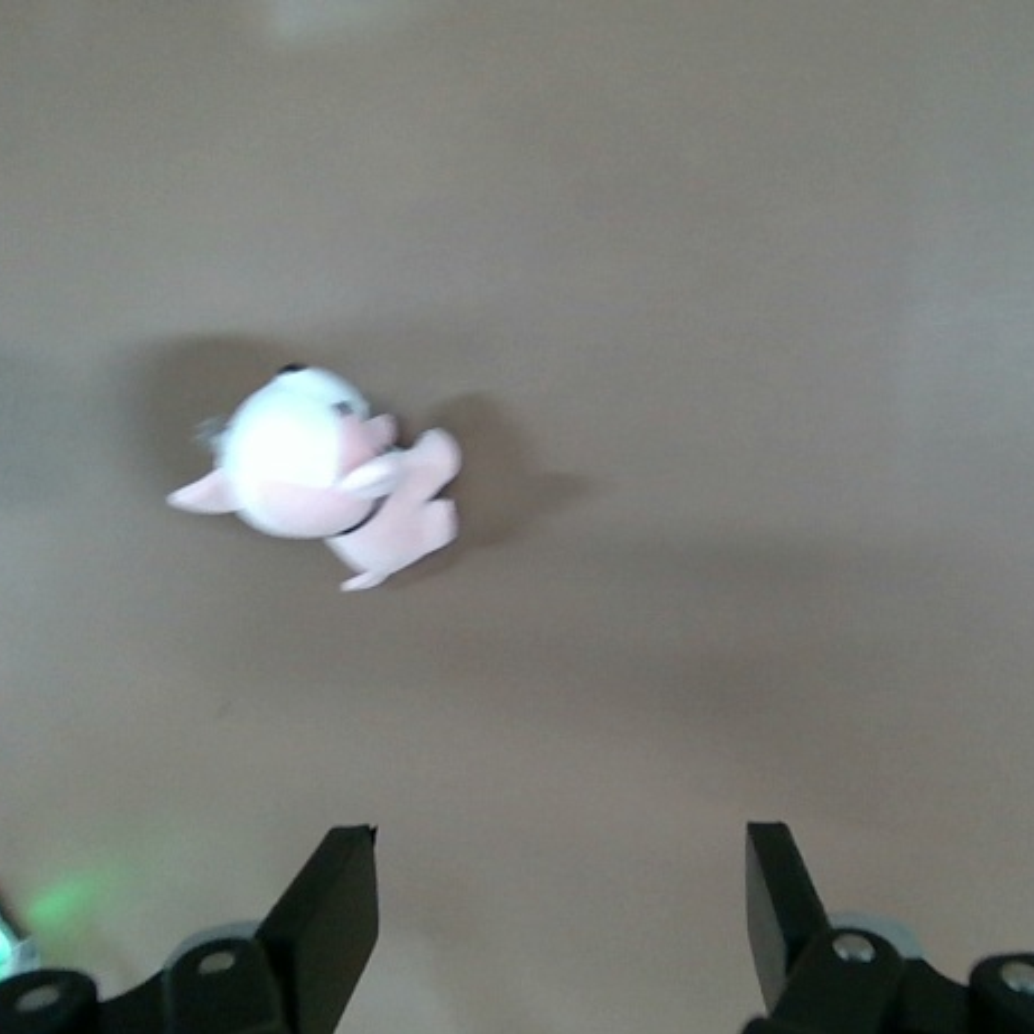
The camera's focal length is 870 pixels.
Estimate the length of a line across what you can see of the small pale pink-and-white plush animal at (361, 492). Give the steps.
Actual span ≈ 19.2 cm
Endpoints: (224, 425), (453, 538)
Span in the image = √((453 - 224)² + (538 - 425)²) = 255 px
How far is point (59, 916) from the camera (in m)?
0.933
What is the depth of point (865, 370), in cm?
57.4
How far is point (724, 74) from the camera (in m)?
0.580
